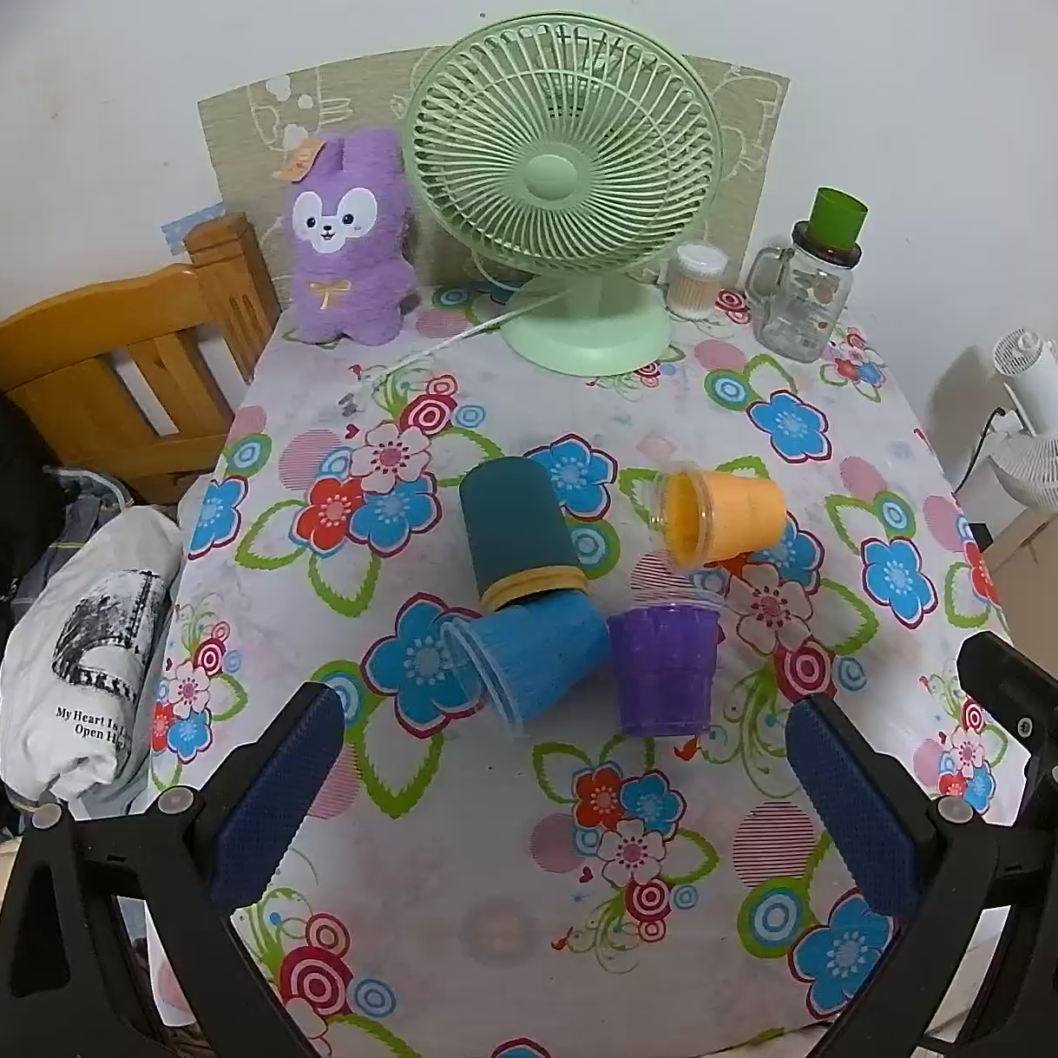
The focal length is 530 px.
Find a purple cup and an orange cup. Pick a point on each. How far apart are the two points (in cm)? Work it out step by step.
Purple cup: at (665, 644), depth ≈ 28.3 cm
Orange cup: at (713, 515), depth ≈ 32.4 cm
Gap in the image plane ≈ 8.2 cm
Depth gap = 32.4 − 28.3 = 4.1 cm
Distance = √(gap in the image plane² + depth gap²) = √(8.2² + 4.1²) = 9.2 cm
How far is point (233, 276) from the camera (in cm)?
45.0
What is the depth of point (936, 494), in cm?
42.7
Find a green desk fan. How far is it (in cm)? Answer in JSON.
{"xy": [558, 139], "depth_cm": 25.6}
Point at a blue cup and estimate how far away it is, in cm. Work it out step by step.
Position in the image: (520, 656)
Edges: (499, 610), (566, 693)
Size in the image = √((566 − 499)² + (693 − 610)²) = 107 px
True size ≈ 6.0 cm
Distance = focal length × true size ÷ size in the image = 530 × 6.0 ÷ 107 = 29.7 cm
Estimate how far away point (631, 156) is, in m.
0.260
